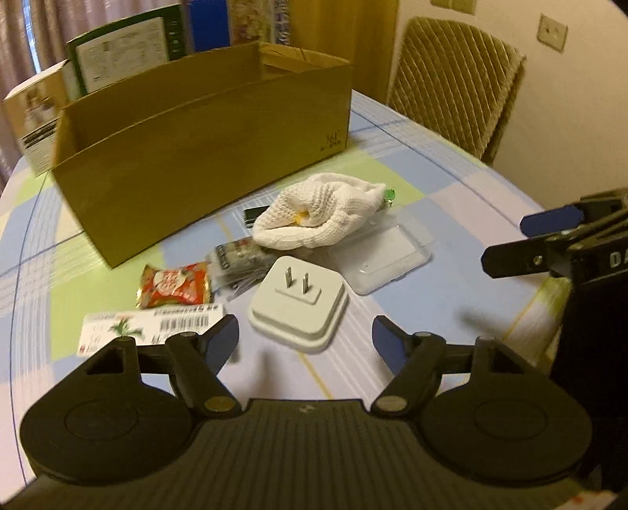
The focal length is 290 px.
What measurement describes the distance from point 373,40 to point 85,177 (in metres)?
1.02

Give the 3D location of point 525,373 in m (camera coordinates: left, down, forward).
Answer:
(-0.063, 0.036, 0.061)

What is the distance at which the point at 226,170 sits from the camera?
28.2 centimetres

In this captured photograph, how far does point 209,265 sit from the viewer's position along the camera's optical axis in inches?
9.15

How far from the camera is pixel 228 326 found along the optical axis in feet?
0.41

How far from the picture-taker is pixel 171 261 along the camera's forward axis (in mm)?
264

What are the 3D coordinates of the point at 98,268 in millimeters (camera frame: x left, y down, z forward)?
(222, 21, 254)

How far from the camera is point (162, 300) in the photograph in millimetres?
221

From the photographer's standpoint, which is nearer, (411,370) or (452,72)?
(411,370)

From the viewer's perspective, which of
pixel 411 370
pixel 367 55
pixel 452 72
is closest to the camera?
pixel 411 370

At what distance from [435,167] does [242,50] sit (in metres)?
0.35

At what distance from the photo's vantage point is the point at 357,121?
464 mm

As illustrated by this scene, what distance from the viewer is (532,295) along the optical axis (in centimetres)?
23.5

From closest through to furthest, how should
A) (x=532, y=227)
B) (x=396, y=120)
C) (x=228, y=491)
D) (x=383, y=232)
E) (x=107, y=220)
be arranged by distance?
(x=228, y=491) → (x=532, y=227) → (x=107, y=220) → (x=383, y=232) → (x=396, y=120)

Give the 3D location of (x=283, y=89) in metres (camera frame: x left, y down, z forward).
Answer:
(0.023, -0.159, 0.261)

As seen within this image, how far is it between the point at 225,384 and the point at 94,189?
0.620ft

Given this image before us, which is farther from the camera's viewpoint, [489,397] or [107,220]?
[107,220]

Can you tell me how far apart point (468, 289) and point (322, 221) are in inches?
6.15

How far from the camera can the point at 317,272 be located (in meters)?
0.22

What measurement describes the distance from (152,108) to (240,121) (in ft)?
0.71

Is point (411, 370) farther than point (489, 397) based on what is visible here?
Yes

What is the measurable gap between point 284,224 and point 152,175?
0.13 meters

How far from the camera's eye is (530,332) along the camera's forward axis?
209mm
